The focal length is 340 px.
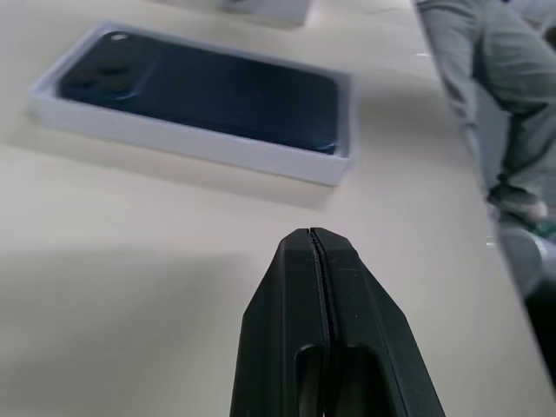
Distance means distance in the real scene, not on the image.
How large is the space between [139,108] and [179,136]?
0.080 feet

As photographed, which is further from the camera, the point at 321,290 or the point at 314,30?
the point at 314,30

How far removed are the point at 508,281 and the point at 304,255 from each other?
0.16m

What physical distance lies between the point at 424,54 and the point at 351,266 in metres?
0.33

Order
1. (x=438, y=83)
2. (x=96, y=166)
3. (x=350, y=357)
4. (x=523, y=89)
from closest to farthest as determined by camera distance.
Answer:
(x=350, y=357)
(x=96, y=166)
(x=438, y=83)
(x=523, y=89)

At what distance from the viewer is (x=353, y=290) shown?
0.07m

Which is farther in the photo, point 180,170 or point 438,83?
point 438,83

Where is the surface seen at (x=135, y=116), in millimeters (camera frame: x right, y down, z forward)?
(-71, -47, 170)

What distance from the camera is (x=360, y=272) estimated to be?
7.1cm

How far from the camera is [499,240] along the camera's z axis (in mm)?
196

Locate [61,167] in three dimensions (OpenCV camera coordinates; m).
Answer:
(-0.107, -0.021, 0.168)

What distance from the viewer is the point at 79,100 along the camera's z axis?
0.17 metres

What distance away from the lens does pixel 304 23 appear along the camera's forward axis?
1.031 ft

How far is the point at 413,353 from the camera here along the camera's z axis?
5.9 cm

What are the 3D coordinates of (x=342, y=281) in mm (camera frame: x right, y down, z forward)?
(13, 14, 68)

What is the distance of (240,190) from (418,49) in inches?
10.61

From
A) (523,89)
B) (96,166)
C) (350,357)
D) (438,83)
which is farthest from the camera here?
(523,89)

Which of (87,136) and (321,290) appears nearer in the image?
(321,290)

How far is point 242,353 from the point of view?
61 mm

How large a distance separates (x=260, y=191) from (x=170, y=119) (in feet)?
0.19

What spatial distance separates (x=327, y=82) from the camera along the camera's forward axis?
0.728 ft

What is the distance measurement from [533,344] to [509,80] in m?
1.06

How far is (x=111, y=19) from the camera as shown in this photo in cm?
25.1
